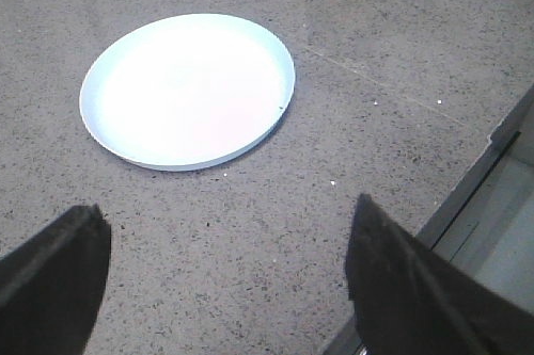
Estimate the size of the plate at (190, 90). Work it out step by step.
Actual size ≈ 18.0 cm
Edges: (80, 92), (292, 92)
Size in the image = 292 − 80 = 212 px
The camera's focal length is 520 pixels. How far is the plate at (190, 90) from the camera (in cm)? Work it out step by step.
Distance = focal length × actual size / size in the image = 520 × 18.0 / 212 = 44.2 cm
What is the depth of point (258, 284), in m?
0.33
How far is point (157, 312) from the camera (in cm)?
32.9
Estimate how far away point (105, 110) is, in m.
0.45
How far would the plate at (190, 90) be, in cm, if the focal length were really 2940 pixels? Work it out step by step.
Distance = focal length × actual size / size in the image = 2940 × 18.0 / 212 = 249.6 cm
